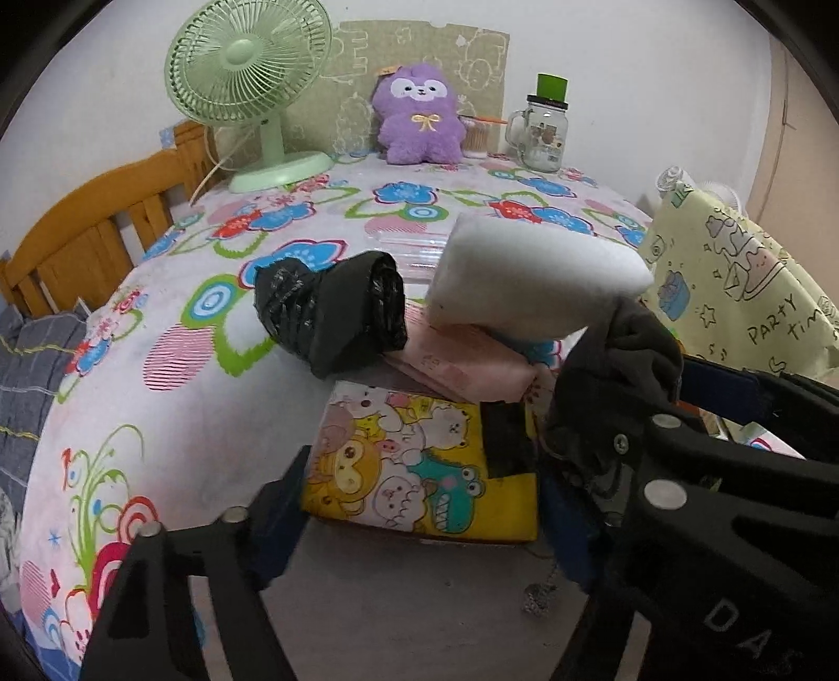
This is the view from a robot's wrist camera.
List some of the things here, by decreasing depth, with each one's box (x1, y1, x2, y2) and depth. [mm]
cotton swab container: [461, 117, 490, 159]; 465 mm
glass mason jar: [505, 95, 568, 173]; 423 mm
purple plush toy: [372, 63, 466, 164]; 372 mm
pink packet: [385, 300, 536, 403]; 144 mm
black plastic bag roll: [255, 251, 407, 378]; 116 mm
dark gray cloth: [558, 299, 683, 402]; 81 mm

